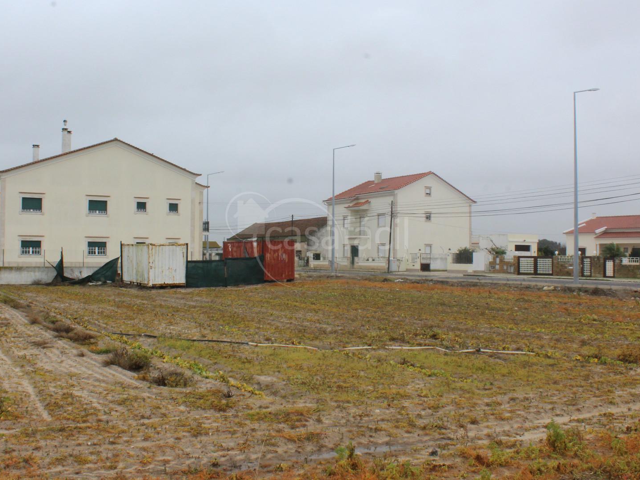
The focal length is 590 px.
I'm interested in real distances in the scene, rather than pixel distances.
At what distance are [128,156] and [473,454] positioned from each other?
126ft

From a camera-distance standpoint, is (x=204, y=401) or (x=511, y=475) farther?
(x=204, y=401)

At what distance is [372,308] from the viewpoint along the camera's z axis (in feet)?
57.5

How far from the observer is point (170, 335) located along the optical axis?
11.7m

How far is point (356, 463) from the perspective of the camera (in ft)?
14.8

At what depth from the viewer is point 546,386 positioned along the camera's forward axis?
7461 mm

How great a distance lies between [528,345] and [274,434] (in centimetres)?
686

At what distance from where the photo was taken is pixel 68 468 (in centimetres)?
441

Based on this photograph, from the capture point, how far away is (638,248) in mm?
58012

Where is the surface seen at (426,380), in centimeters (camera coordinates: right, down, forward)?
(139, 184, 771)

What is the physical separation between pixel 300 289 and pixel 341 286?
2872 millimetres

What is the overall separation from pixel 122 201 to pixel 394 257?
2902 cm

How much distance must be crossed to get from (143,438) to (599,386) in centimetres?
557

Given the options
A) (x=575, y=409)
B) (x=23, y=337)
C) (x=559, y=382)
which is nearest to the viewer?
(x=575, y=409)

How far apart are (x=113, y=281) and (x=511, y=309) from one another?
21.0 metres

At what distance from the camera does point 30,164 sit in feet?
119

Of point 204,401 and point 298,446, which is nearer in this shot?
point 298,446

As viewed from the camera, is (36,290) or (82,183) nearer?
(36,290)

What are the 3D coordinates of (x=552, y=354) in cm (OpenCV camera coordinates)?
(384, 189, 973)

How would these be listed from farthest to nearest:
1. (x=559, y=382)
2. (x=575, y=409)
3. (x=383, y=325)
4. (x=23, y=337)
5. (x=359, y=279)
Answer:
(x=359, y=279) → (x=383, y=325) → (x=23, y=337) → (x=559, y=382) → (x=575, y=409)

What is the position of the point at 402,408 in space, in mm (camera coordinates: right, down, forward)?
(881, 1804, 6290)

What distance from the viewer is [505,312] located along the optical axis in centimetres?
1698

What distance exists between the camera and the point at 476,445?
5113mm
